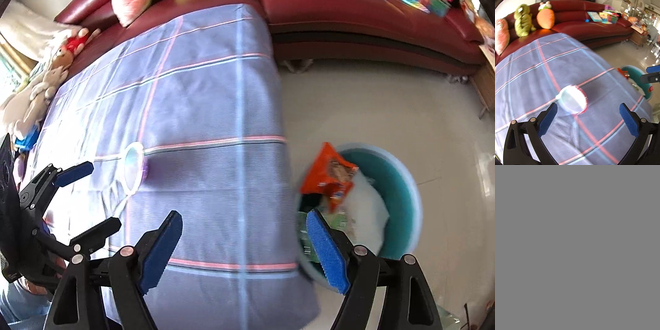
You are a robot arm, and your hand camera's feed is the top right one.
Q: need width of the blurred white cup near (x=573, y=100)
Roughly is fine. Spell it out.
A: three inches
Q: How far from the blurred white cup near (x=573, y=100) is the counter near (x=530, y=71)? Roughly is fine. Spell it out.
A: eight inches
